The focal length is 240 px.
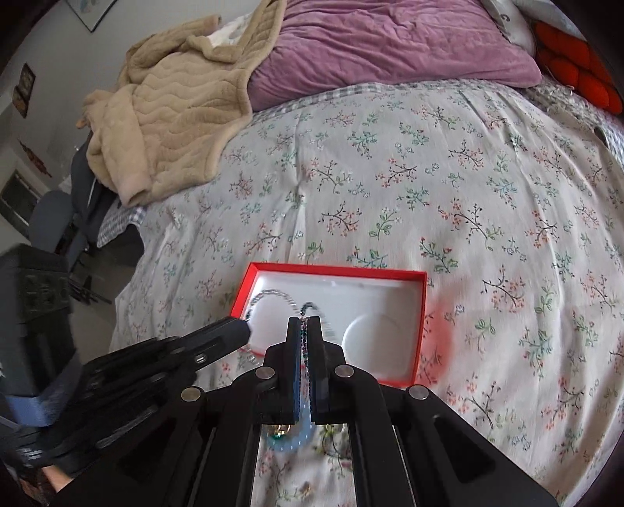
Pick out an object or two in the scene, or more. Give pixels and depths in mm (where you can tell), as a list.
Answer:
- beige blanket (168, 109): 566 mm
- light blue bead bracelet (291, 445)
- floral bedspread (429, 176): 280 mm
- purple pillow (382, 43)
- dark beaded bracelet (312, 306)

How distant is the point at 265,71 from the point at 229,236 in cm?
46.8

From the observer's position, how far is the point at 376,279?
0.208m

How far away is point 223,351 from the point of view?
0.136m

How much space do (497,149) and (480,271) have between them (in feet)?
0.667

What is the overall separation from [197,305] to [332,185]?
27.1 cm

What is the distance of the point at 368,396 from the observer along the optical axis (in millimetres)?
64

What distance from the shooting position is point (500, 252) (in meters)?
0.201

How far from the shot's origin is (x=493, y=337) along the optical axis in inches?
6.58

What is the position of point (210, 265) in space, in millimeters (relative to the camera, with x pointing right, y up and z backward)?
(-153, -2, -363)

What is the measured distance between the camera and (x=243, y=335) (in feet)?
0.482

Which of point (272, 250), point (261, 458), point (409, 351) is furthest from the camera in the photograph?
point (272, 250)

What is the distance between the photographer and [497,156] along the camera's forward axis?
236mm

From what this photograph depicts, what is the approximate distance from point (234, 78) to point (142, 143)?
386 millimetres

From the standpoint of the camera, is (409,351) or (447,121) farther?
(447,121)

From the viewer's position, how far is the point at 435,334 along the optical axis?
0.201 m

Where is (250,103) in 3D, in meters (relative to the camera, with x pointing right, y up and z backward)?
(-0.152, 0.445, -0.544)

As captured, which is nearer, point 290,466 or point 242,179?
point 290,466
